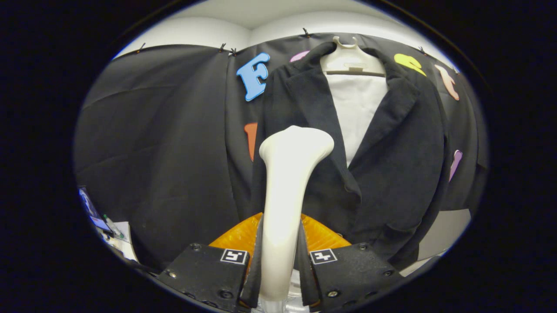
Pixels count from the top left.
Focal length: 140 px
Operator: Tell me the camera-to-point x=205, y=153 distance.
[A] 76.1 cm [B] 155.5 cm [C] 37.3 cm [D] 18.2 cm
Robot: A
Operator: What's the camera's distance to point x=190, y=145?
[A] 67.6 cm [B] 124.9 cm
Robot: A
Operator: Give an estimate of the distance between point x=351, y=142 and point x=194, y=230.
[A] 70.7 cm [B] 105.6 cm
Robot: B
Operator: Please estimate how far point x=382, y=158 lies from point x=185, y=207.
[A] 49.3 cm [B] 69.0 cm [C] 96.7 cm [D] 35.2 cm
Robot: C
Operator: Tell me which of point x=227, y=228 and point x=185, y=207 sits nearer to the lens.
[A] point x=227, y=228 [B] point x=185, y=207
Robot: B
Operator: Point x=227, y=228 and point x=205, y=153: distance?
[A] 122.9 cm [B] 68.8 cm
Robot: B
